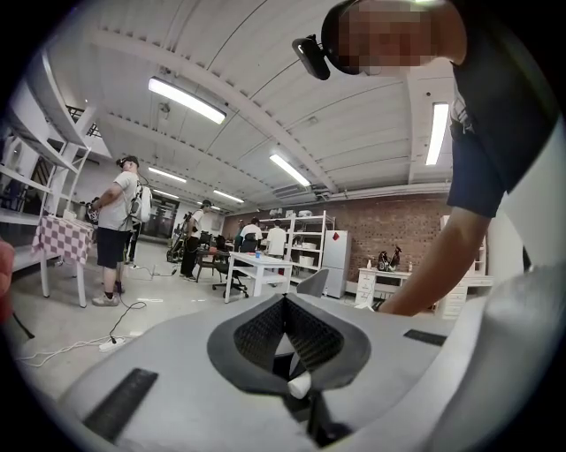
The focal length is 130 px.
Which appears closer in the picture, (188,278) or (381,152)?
(381,152)

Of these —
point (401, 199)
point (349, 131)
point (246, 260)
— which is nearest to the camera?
point (246, 260)

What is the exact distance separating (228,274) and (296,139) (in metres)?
2.682

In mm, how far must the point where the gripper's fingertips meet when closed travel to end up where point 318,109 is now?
2397

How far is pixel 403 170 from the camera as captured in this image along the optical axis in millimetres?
2316

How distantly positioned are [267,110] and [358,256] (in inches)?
147.46

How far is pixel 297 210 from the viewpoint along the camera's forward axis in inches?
191.53

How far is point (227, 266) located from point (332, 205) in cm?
337.6

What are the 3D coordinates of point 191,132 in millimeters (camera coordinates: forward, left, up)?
(2216, 2024, 2042)

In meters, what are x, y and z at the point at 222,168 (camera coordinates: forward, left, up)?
(3.595, 1.837, 1.727)

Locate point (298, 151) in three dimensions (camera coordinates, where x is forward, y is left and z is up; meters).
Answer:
(2.459, -0.290, 1.496)

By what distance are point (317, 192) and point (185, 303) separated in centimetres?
397.0

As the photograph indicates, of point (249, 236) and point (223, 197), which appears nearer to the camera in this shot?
point (249, 236)

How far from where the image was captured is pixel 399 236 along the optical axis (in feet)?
8.619

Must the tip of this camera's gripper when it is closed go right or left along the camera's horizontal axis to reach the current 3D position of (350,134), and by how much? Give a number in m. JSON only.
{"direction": "right", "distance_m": 1.153}

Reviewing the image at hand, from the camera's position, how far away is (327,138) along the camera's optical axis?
2125 mm

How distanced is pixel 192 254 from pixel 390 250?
4.528 meters

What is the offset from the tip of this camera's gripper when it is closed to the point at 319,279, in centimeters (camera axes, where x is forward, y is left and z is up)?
(108.5, -33.1, -45.9)

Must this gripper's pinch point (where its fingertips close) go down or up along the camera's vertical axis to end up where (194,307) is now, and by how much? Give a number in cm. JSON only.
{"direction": "down", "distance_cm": 106.1}

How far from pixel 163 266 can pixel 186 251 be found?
1100 millimetres

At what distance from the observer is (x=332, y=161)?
2.766m

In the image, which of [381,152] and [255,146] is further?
[255,146]

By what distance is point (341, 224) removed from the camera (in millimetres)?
3689

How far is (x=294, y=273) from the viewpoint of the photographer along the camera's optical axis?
3.943 m

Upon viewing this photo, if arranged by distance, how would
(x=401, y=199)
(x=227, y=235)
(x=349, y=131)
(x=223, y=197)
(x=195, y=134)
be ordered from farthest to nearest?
(x=227, y=235)
(x=223, y=197)
(x=401, y=199)
(x=195, y=134)
(x=349, y=131)

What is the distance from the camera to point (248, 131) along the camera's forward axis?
7.325 ft

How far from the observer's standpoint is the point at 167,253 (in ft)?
10.357
